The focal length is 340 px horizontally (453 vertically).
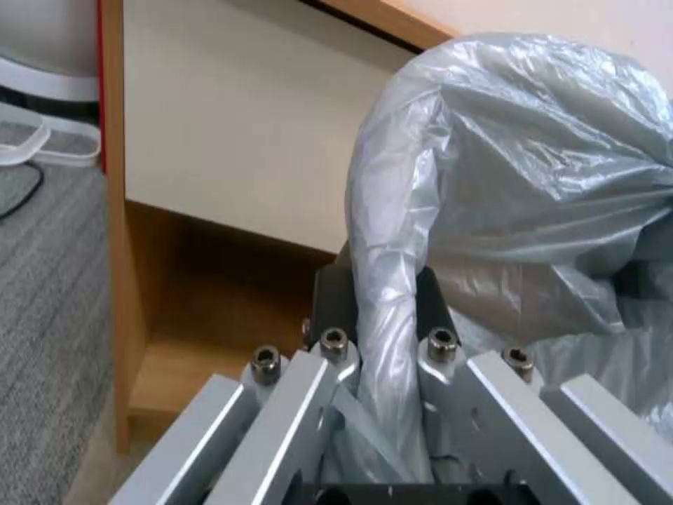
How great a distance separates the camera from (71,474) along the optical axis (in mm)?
384

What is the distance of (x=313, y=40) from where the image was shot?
0.236m

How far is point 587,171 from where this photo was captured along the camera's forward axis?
13.9cm

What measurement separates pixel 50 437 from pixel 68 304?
0.563 feet

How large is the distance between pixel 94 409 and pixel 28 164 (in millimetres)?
491

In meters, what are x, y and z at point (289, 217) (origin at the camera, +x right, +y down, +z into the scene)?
(-0.041, -0.023, 0.299)

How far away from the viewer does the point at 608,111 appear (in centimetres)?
13.1

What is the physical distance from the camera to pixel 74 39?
2.444ft

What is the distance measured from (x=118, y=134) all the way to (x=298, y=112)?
13.1 cm

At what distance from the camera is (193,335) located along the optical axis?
469 millimetres

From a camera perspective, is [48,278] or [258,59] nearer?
[258,59]

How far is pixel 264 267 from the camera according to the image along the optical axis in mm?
614

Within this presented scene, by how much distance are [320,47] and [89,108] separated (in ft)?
2.850

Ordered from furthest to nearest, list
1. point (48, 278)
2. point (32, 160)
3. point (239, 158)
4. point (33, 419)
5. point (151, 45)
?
1. point (32, 160)
2. point (48, 278)
3. point (33, 419)
4. point (239, 158)
5. point (151, 45)

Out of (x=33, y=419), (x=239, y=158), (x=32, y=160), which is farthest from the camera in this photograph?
(x=32, y=160)

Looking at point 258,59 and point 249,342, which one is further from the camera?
point 249,342

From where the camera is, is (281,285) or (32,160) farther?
(32,160)

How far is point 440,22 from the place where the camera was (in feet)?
0.784

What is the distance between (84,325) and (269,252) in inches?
11.79

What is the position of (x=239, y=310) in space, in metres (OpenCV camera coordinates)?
(-0.151, 0.067, 0.529)

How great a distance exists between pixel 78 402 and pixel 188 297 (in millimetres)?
163

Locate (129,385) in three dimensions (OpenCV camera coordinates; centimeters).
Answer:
(-23.1, 11.0, 37.8)

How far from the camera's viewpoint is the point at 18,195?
62.1cm
